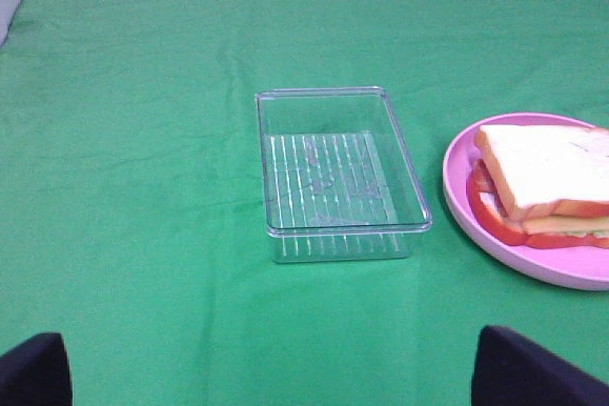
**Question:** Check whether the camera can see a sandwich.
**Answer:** yes

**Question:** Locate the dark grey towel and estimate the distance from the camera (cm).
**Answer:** no dark grey towel in view

